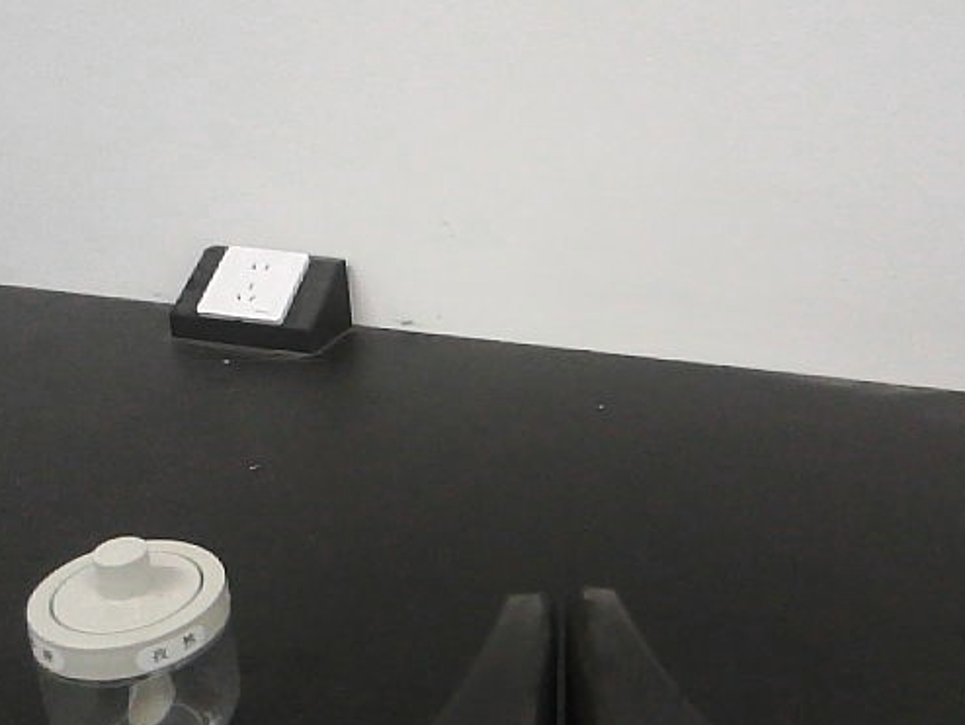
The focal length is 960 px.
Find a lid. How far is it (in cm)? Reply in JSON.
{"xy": [133, 608], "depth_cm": 41.0}
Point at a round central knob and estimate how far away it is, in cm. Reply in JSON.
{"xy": [120, 559], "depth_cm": 40.9}
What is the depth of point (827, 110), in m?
0.791
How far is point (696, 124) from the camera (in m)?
0.818
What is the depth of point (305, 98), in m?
0.889
